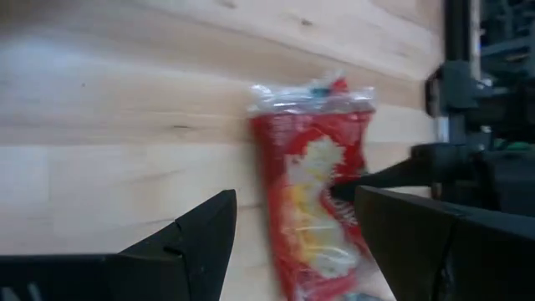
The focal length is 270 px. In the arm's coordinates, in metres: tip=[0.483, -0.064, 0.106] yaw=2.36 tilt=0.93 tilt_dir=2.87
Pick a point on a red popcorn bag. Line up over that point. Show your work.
Red popcorn bag: pixel (309, 120)
Spot straight below the gripper: (172, 188)
Offset right in the image ≈ 0.096 m
Offset up in the image ≈ 0.051 m
Image right, in the arm's axes = (cos(yaw), sin(yaw)) = (cos(2.36), sin(2.36)) = (-0.710, 0.704)
Image up, in the arm's axes = (-sin(yaw), cos(yaw)) = (-0.704, -0.710)
Move = offset right · image right + offset up · image up = 0.096 · (-0.710, 0.704) + 0.051 · (-0.704, -0.710) = (-0.104, 0.031) m
New position = tip + move = (0.483, -0.064) + (-0.104, 0.031) = (0.379, -0.033) m
Length of the move = √((-0.104)² + 0.031²) = 0.109 m
Already lined up (within 0.02 m)? 0.109 ≥ 0.02, so no
